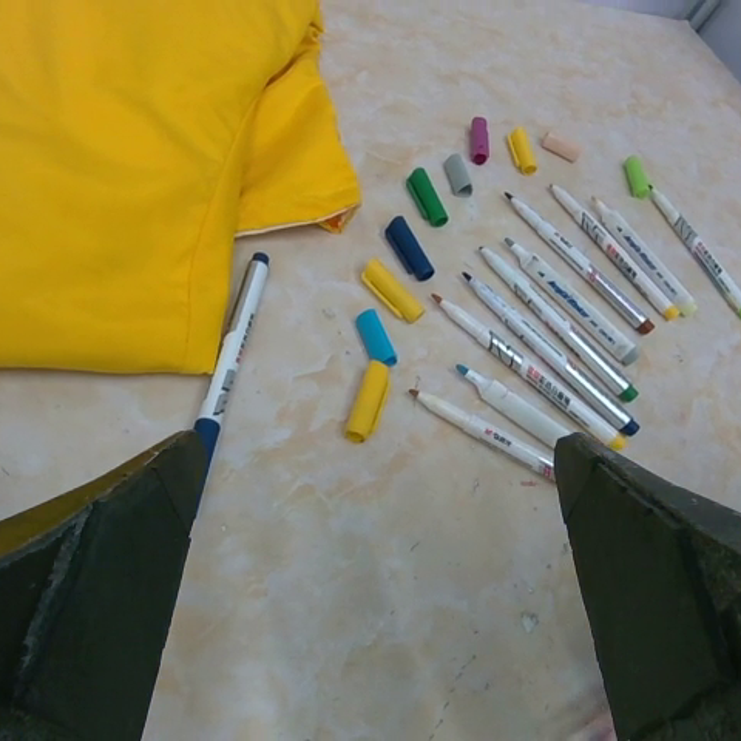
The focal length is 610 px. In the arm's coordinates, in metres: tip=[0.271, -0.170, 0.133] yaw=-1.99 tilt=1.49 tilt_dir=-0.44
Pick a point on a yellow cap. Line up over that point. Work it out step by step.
Yellow cap: pixel (374, 389)
Going straight down, the gripper lands at: (284, 581)
Error right in the image ~ 0.032 m
Error up in the image ~ 0.091 m
Image right, in the arm's axes = (cos(yaw), sin(yaw)) = (cos(-1.99), sin(-1.99)) = (-0.407, -0.913)
Image up, in the arm's axes = (-sin(yaw), cos(yaw)) = (0.913, -0.407)
Move = error right * image right + error up * image up = 0.032 * (-0.407, -0.913) + 0.091 * (0.913, -0.407) = (0.070, -0.066) m
Goal = tip + move = (0.271, -0.170) + (0.070, -0.066) = (0.341, -0.236) m
Distance to move = sqrt(0.070**2 + (-0.066)**2) = 0.096 m
Lined up before moving (within 0.02 m)? 0.096 >= 0.02, so no
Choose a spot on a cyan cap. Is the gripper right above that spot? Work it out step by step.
Cyan cap: pixel (371, 328)
Going straight down, the gripper lands at: (284, 581)
Error right in the image ~ 0.029 m
Error up in the image ~ 0.128 m
Image right, in the arm's axes = (cos(yaw), sin(yaw)) = (cos(-1.99), sin(-1.99)) = (-0.407, -0.913)
Image up, in the arm's axes = (-sin(yaw), cos(yaw)) = (0.913, -0.407)
Move = error right * image right + error up * image up = 0.029 * (-0.407, -0.913) + 0.128 * (0.913, -0.407) = (0.105, -0.079) m
Goal = tip + move = (0.271, -0.170) + (0.105, -0.079) = (0.376, -0.249) m
Distance to move = sqrt(0.105**2 + (-0.079)**2) = 0.131 m
Lined up (within 0.02 m)? 0.131 >= 0.02, so no
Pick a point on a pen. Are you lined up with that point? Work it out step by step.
Pen: pixel (618, 300)
Going straight down, the gripper lands at: (284, 581)
Error right in the image ~ 0.200 m
Error up in the image ~ 0.200 m
Image right, in the arm's axes = (cos(yaw), sin(yaw)) = (cos(-1.99), sin(-1.99)) = (-0.407, -0.913)
Image up, in the arm's axes = (-sin(yaw), cos(yaw)) = (0.913, -0.407)
Move = error right * image right + error up * image up = 0.200 * (-0.407, -0.913) + 0.200 * (0.913, -0.407) = (0.101, -0.264) m
Goal = tip + move = (0.271, -0.170) + (0.101, -0.264) = (0.372, -0.434) m
Distance to move = sqrt(0.101**2 + (-0.264)**2) = 0.283 m
Lined up (within 0.02 m)? 0.283 >= 0.02, so no
